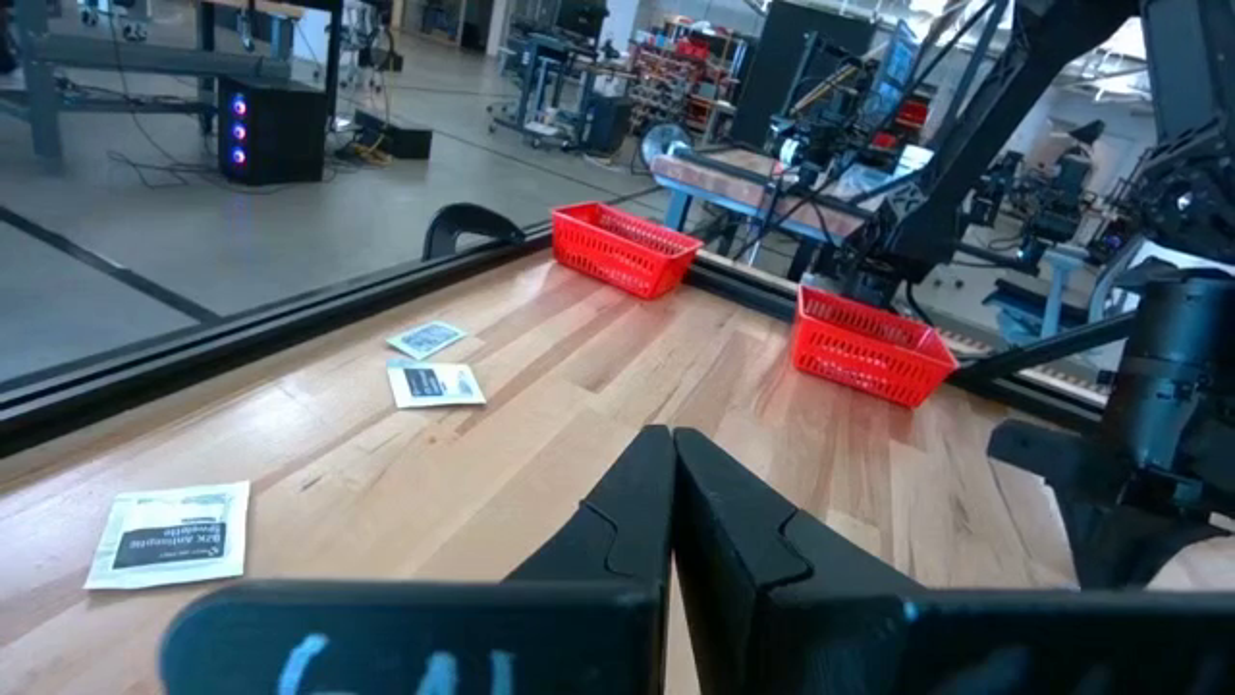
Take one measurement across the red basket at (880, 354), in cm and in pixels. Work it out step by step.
Actual size ≈ 14.7 cm
Opposite edges: (795, 325), (945, 375)
Size in the image = √((945 - 795)² + (375 - 325)²) = 158 px
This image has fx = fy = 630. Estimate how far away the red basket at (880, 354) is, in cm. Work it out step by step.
Depth = focal length × actual size / size in the image = 630 × 14.7 / 158 = 58.6 cm
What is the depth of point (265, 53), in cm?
345.9
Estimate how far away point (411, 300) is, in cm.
53.2
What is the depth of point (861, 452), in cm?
50.0
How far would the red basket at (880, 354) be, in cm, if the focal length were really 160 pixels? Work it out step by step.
Depth = focal length × actual size / size in the image = 160 × 14.7 / 158 = 14.9 cm
